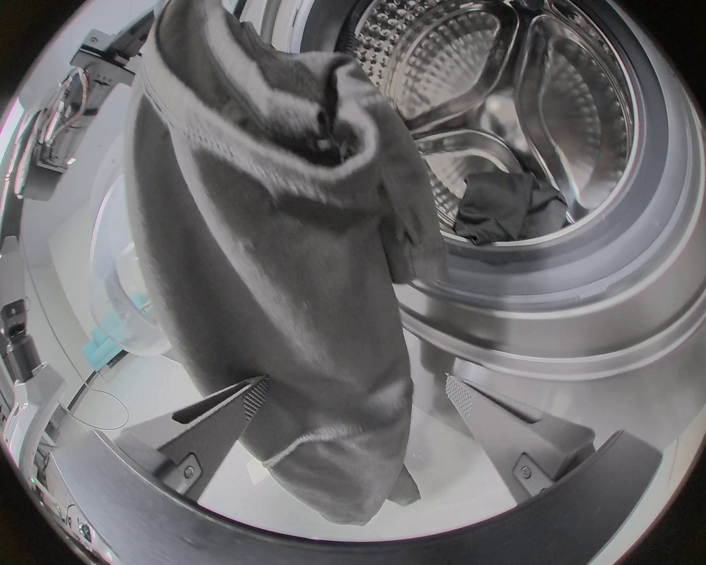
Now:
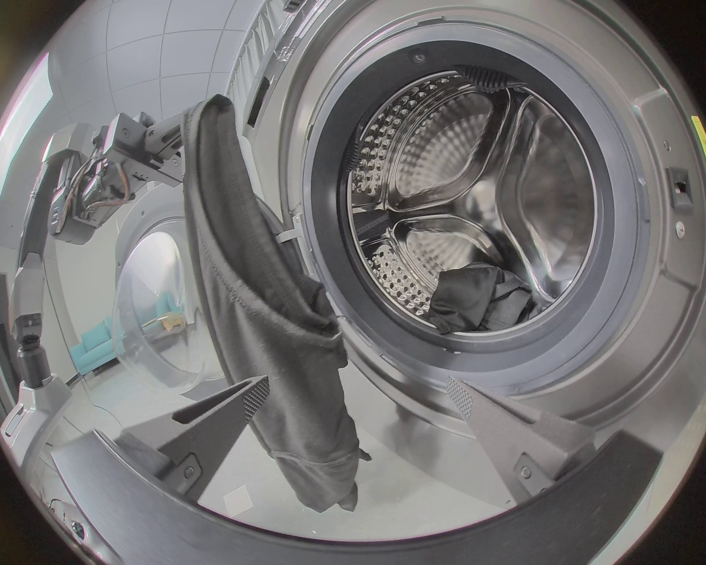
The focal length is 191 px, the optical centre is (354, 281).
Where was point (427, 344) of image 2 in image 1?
[460, 259]
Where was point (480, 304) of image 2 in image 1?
[518, 212]
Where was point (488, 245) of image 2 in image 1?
[509, 163]
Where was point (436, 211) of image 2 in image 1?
[448, 129]
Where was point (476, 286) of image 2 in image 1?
[512, 189]
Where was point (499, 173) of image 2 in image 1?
[517, 87]
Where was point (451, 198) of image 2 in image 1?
[463, 111]
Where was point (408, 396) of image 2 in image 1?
[440, 328]
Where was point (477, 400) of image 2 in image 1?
on the gripper
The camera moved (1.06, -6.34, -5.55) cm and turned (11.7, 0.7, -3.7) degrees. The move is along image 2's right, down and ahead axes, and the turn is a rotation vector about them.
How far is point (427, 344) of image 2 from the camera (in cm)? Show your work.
In image 1: (460, 259)
Lens distortion: too large to triangulate
Depth ≈ 24.1 cm
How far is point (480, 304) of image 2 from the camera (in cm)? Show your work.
In image 1: (518, 212)
Lens distortion: too large to triangulate
Depth ≈ 23.8 cm
